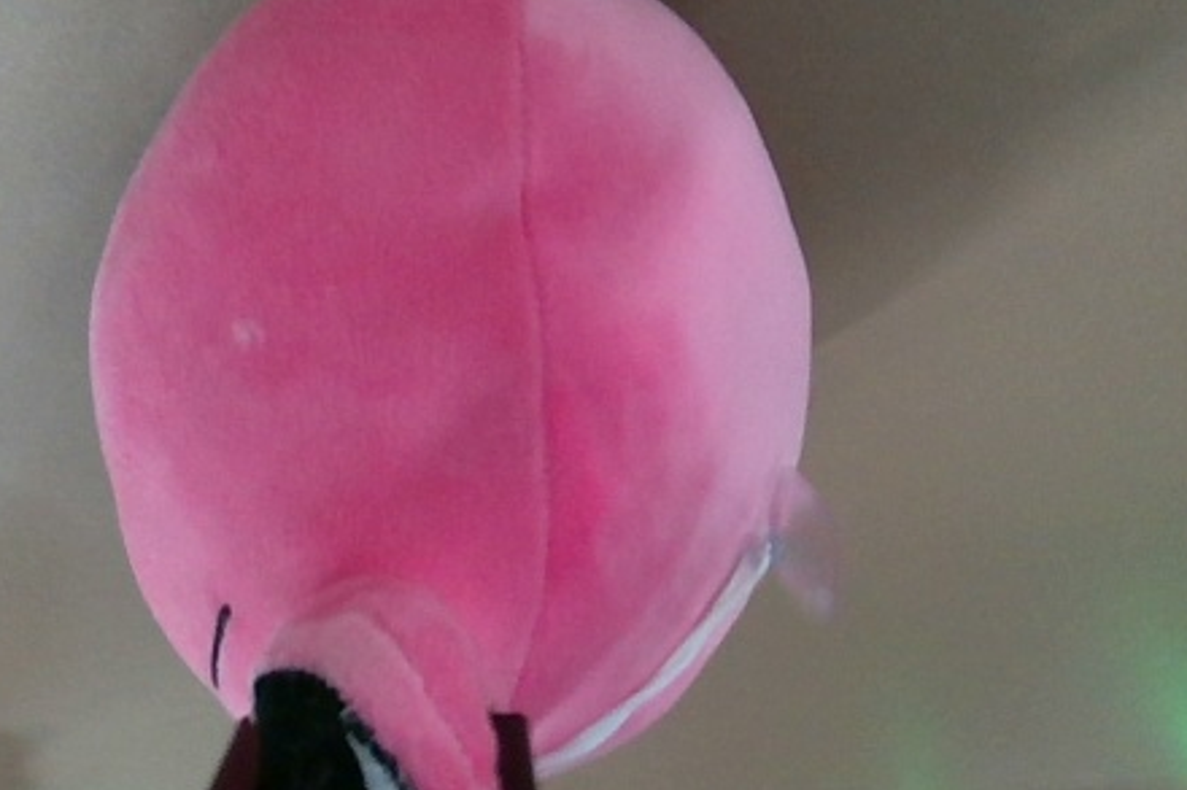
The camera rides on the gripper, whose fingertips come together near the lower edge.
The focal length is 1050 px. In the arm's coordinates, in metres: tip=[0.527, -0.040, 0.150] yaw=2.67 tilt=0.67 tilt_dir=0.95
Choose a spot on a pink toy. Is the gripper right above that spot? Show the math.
Pink toy: pixel (449, 332)
Going straight down, the gripper lands at: (468, 205)
Error right in the picture: about 0.008 m
Error up in the picture: about 0.061 m (measured in the arm's xy plane; from this camera angle, the point appears below the landing spot)
Picture right, in the arm's axes = (cos(yaw), sin(yaw)) = (cos(2.67), sin(2.67)) = (-0.891, 0.454)
Picture up, in the arm's axes = (-sin(yaw), cos(yaw)) = (-0.454, -0.891)
Move = error right * picture right + error up * picture up = 0.008 * (-0.891, 0.454) + 0.061 * (-0.454, -0.891) = (-0.035, -0.051) m
Goal = tip + move = (0.527, -0.040) + (-0.035, -0.051) = (0.492, -0.091) m
Distance to move = sqrt((-0.035)^2 + (-0.051)^2) = 0.062 m
Lined up (within 0.02 m)? 0.062 >= 0.02, so no
